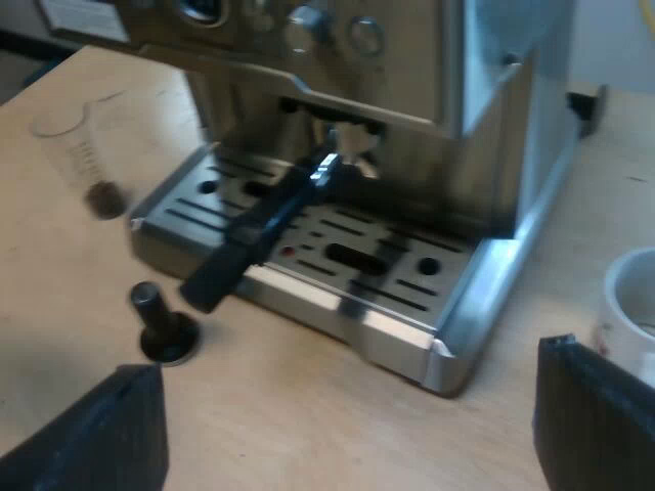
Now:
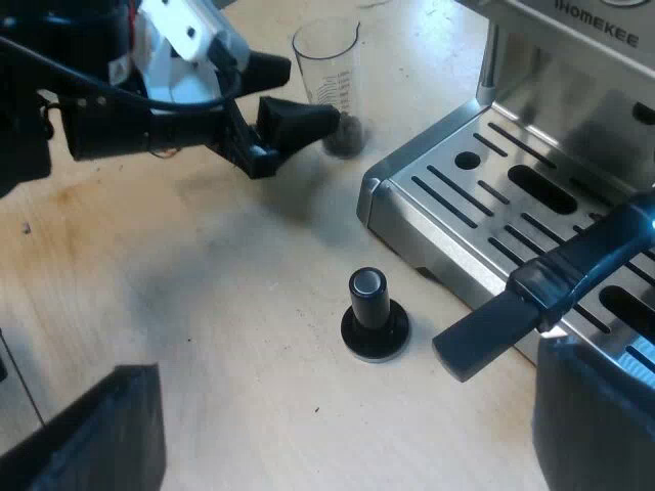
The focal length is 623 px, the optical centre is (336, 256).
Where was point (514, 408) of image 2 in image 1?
[292, 359]
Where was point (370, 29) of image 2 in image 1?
[112, 115]
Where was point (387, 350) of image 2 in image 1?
[182, 352]
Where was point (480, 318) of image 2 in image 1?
[210, 265]
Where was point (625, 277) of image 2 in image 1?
[338, 234]
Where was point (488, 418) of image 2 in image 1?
[274, 374]
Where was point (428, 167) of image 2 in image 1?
[177, 199]
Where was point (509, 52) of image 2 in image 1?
[210, 98]
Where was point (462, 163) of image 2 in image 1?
[203, 190]
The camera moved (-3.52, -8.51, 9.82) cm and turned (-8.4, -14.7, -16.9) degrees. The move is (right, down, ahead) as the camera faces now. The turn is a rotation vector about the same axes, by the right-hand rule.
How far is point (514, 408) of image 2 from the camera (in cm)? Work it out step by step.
Same point in image 1: (292, 359)
Lens distortion: small
With the camera's turn undone = (292, 359) rotated by (8.4, 14.7, 16.9) degrees = (436, 275)
Shift in y = 275 - 408 = -133 px
Pixels from centre = 275 - 256 = 19 px
Depth = (focal length × move down - pixels from centre × move ahead) / shift = (623 × (-8.51) - 19 × 9.82) / (-133) = (-5301.73 - 186.58) / (-133) = -5488.31 / (-133) = 41.3 cm
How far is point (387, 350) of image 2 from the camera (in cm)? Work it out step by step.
Same point in image 1: (182, 352)
Lens distortion: small
With the camera's turn undone = (182, 352) rotated by (8.4, 14.7, 16.9) degrees = (336, 235)
Shift in y = 235 - 350 = -115 px
Pixels from centre = 235 - 256 = -21 px
Depth = (focal length × move down - pixels from centre × move ahead) / shift = (623 × (-8.51) - (-21) × 9.82) / (-115) = (-5301.73 - (-206.22)) / (-115) = -5095.51 / (-115) = 44.3 cm
